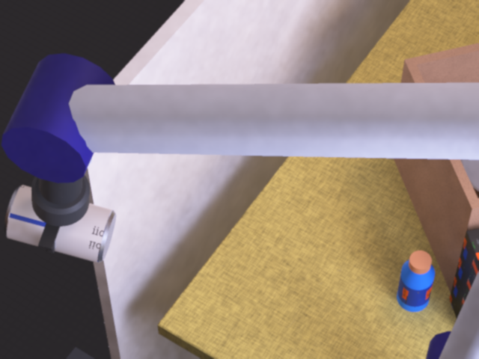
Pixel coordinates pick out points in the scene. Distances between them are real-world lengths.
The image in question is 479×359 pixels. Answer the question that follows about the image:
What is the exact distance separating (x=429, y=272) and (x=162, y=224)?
388 mm

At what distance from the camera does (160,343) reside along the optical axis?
216.0 cm

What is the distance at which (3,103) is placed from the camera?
9.614ft

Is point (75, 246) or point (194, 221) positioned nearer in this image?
point (75, 246)

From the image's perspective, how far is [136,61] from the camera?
1625 millimetres

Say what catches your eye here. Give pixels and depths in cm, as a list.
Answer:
- can [69,238]: 156.8 cm

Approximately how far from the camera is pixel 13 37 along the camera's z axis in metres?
3.04

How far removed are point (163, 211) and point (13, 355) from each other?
0.81 metres

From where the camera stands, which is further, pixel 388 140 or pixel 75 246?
pixel 75 246

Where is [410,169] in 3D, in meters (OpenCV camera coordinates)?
(0.251, -0.015, 1.955)

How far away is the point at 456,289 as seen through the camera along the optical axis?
72.55 inches

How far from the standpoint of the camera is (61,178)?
1.39m

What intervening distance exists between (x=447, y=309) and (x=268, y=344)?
26.0cm

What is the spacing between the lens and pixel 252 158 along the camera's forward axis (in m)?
2.13

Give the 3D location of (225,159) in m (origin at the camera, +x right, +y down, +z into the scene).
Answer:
(-0.021, -0.030, 2.022)

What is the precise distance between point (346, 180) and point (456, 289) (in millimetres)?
262

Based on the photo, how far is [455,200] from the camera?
5.833ft
